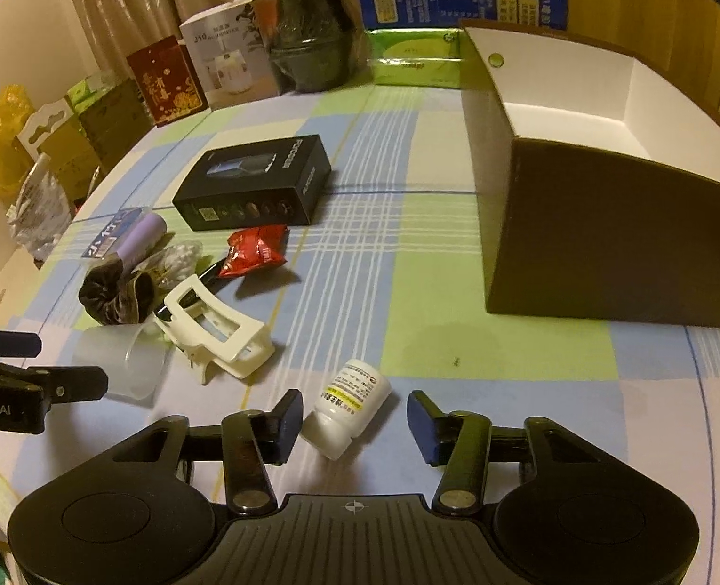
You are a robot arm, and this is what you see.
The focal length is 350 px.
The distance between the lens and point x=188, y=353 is 196 mm.
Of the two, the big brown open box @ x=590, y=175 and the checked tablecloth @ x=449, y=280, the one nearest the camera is the big brown open box.
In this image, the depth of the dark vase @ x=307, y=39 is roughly 409 mm.
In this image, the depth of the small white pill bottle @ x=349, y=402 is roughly 159 mm.
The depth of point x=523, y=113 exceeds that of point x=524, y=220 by 223 mm.
